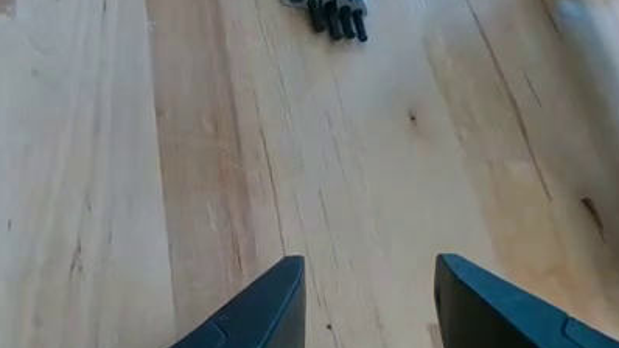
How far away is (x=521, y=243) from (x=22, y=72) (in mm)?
203

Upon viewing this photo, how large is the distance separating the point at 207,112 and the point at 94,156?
4.3 cm

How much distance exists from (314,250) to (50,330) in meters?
0.084

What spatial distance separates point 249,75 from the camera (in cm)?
20.3

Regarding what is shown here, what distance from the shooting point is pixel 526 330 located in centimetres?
6.8

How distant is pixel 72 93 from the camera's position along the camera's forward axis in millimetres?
172

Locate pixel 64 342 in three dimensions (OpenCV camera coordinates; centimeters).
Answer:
(-6.7, 4.6, 13.7)

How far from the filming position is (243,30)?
21.3 cm

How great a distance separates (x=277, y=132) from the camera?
19.5cm

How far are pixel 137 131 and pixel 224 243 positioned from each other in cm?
4.9

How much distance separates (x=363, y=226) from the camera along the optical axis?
189 millimetres

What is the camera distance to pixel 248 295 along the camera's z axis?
0.083 m

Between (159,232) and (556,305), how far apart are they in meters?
0.163

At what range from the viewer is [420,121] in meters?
0.226

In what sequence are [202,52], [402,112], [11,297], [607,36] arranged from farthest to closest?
1. [607,36]
2. [402,112]
3. [202,52]
4. [11,297]

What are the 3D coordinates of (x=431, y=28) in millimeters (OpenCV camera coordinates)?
(64, -76, 262)

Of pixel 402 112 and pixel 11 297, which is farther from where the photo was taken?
pixel 402 112

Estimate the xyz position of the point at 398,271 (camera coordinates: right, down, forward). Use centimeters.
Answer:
(3.4, 3.6, 18.6)

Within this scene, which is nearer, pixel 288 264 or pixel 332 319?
pixel 288 264

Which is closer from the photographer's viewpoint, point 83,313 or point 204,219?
point 83,313

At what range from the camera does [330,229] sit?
18.4 centimetres

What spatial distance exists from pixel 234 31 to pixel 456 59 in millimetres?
116

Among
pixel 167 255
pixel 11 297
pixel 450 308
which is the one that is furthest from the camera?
pixel 167 255
